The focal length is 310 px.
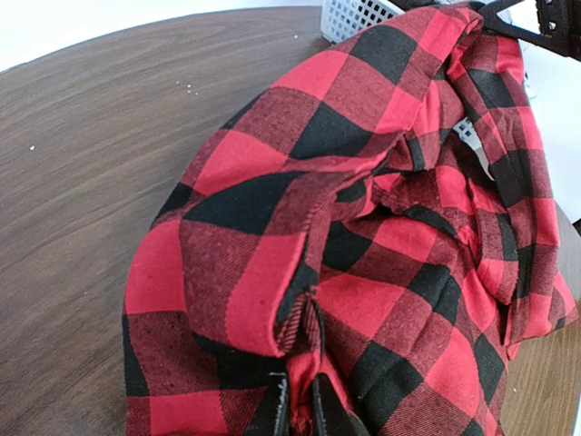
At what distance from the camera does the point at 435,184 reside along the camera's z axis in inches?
8.31

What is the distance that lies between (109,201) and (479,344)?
26.6 centimetres

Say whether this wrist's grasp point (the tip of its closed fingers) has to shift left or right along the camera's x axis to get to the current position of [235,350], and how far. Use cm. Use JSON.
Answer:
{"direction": "left", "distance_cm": 2.1}

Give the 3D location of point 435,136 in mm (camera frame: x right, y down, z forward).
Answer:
(98, -65, 196)

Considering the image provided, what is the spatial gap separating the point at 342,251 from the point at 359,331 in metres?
0.07

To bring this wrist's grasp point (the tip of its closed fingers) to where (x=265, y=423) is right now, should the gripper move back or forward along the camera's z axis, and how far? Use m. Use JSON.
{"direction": "back", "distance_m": 0.030}

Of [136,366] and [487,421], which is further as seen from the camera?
[487,421]

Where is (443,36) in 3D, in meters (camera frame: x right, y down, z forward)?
(0.103, -0.135, 0.171)

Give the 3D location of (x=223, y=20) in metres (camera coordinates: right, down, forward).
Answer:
(-0.097, -0.269, 0.327)

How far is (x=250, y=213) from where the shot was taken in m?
0.11

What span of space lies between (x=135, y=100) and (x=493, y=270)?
12.02 inches

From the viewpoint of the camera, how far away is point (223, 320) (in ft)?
0.29

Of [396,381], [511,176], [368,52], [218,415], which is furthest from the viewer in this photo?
[511,176]

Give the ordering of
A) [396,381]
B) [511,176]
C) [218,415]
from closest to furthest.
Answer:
[218,415]
[396,381]
[511,176]

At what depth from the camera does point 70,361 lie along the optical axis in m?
0.12

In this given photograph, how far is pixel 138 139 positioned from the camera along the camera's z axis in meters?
0.20

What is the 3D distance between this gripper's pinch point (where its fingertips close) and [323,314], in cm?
5.8

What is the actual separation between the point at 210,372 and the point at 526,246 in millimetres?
228

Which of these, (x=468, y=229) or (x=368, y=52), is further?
(x=468, y=229)

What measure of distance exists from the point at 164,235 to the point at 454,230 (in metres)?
0.18

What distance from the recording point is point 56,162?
164 millimetres

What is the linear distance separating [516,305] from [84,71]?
414mm

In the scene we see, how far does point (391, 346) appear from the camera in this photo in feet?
0.45

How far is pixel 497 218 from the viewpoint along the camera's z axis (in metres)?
0.20

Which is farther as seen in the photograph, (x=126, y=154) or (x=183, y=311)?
(x=126, y=154)

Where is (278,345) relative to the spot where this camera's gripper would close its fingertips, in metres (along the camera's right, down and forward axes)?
(-0.007, -0.019, -0.010)

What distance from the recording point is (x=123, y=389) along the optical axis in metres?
0.12
